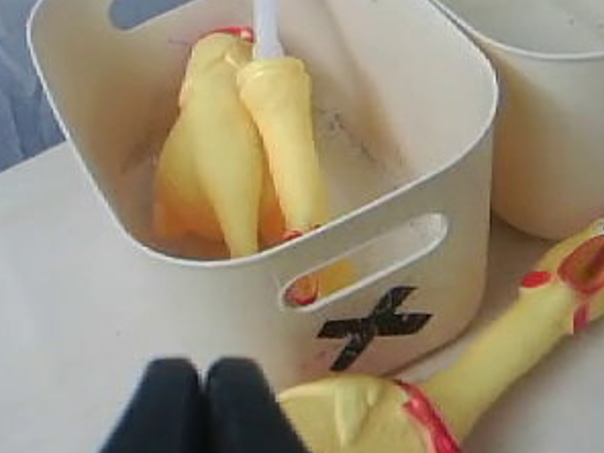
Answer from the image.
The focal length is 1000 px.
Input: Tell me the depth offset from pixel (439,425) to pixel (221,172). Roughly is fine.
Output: Taking pixel (439,425) as the reference, pixel (221,172) is farther away by 7 cm.
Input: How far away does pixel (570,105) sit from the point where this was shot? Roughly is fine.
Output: From the viewpoint of this photo, pixel (570,105) is 46 cm away.
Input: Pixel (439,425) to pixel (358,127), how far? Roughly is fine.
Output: The segment joining pixel (439,425) and pixel (358,127) has a length of 23 cm.
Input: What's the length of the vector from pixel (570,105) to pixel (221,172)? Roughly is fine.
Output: Pixel (570,105) and pixel (221,172) are 17 cm apart.
